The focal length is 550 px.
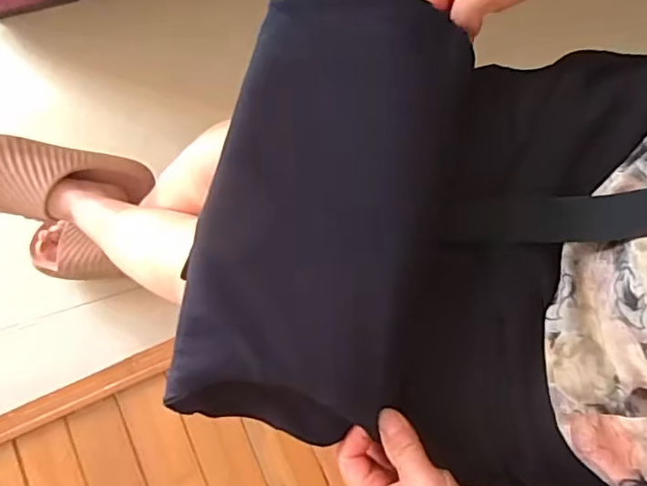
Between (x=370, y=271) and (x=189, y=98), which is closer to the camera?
(x=370, y=271)

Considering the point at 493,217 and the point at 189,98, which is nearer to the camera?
the point at 493,217

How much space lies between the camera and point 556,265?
39.0 centimetres

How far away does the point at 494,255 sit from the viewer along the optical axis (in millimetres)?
399

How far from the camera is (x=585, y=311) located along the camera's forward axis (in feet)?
1.264

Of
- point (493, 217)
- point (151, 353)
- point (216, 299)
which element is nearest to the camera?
point (216, 299)

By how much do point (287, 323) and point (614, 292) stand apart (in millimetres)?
210

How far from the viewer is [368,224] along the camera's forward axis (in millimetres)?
399

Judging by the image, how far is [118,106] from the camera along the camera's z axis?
34.03 inches

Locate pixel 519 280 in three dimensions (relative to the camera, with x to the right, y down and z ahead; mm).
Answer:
(139, 26, 395)

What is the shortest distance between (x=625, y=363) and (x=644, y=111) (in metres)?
0.170

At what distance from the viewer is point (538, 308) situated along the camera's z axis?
391 mm

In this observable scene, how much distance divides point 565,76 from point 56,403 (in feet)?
1.650

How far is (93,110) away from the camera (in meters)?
0.864

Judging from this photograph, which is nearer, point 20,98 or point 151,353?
point 151,353

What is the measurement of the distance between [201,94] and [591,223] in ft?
2.164

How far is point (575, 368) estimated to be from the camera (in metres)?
0.370

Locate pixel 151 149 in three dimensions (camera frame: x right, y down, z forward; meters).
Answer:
(-0.261, -0.142, 0.836)

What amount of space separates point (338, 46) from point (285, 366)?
0.221m

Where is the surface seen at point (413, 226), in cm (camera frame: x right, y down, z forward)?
(6.5, -1.2, 40.3)

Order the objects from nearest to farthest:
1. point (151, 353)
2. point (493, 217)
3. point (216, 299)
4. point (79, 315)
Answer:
1. point (216, 299)
2. point (493, 217)
3. point (151, 353)
4. point (79, 315)

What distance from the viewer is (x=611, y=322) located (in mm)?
358

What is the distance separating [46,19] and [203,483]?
29.94 inches
